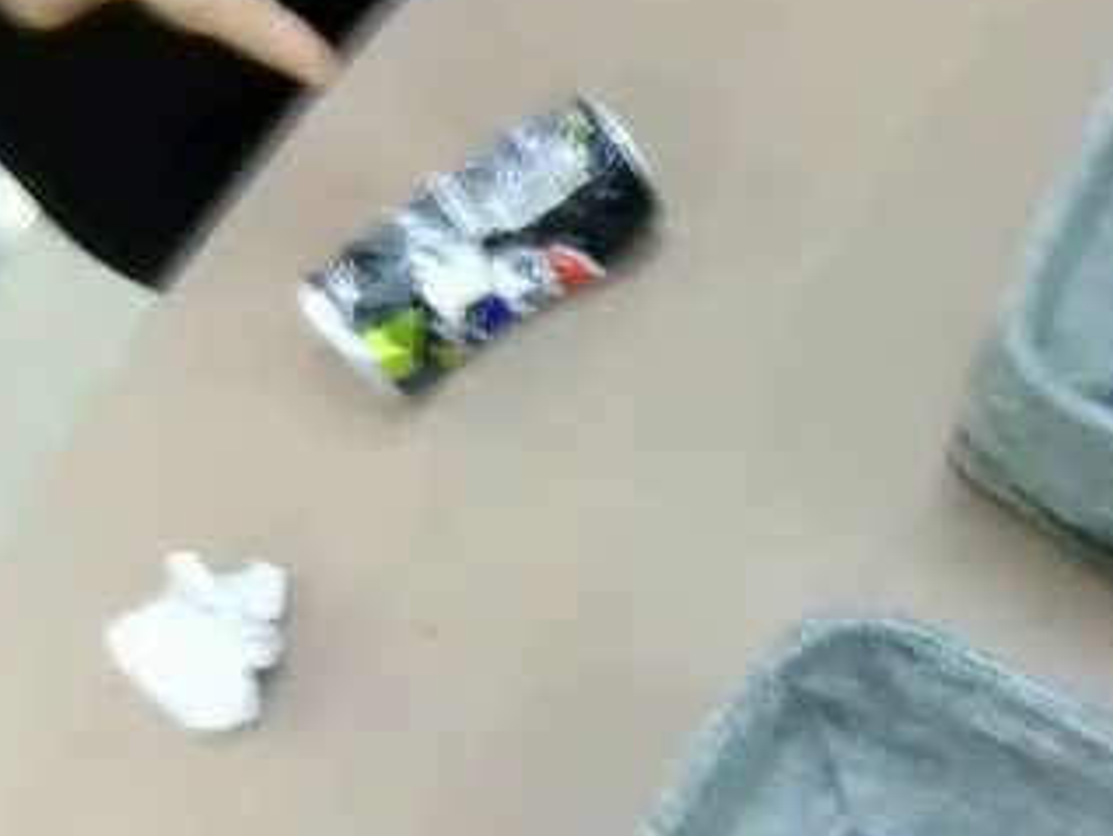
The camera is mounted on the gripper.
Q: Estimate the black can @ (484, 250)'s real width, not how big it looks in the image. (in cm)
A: Best guess: 5.3 cm.
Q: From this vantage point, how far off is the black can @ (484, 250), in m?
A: Estimated at 0.391 m.
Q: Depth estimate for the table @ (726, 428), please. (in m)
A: Looks like 0.399 m.
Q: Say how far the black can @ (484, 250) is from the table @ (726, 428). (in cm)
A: Straight line: 9.6 cm.
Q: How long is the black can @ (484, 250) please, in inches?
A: About 4.4 in.
